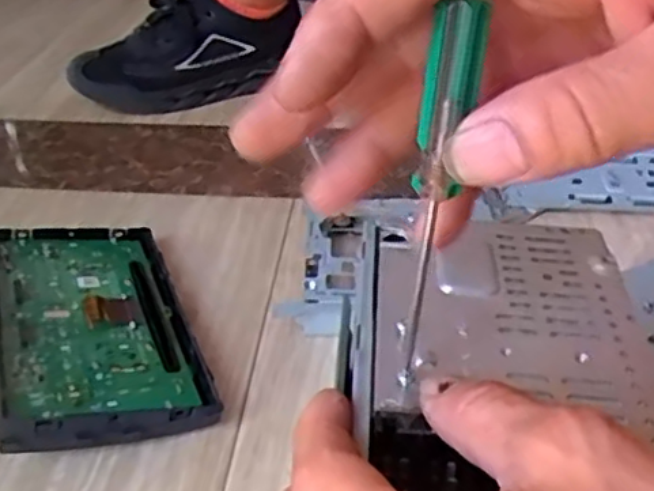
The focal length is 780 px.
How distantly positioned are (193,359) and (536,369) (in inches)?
10.18

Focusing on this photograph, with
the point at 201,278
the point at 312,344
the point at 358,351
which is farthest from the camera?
the point at 201,278

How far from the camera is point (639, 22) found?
7.11 inches

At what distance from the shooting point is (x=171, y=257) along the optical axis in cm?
56.6

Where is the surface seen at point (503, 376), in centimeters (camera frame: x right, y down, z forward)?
(5.8, 4.3, 25.6)

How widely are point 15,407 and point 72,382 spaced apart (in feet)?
0.12

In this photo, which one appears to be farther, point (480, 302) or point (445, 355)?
point (480, 302)

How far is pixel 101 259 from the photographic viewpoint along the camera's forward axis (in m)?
0.54

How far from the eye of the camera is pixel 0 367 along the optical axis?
420 millimetres

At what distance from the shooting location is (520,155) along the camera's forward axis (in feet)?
0.63

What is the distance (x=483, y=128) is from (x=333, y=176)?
4.6cm

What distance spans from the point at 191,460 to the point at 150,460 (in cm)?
2.2

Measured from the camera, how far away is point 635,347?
10.60 inches

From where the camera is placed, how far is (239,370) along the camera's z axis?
1.560ft

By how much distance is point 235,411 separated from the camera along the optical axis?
1.481ft

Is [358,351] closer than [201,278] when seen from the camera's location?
Yes

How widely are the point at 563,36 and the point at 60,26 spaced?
3.075ft

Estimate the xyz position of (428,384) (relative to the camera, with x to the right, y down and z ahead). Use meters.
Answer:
(0.031, 0.042, 0.236)

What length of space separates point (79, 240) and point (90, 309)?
81 millimetres

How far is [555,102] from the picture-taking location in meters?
0.18

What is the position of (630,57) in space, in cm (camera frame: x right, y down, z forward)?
(6.9, -4.3, 17.9)

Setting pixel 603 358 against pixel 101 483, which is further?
pixel 101 483

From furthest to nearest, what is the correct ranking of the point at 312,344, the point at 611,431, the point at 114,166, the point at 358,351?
the point at 114,166 > the point at 312,344 > the point at 358,351 > the point at 611,431
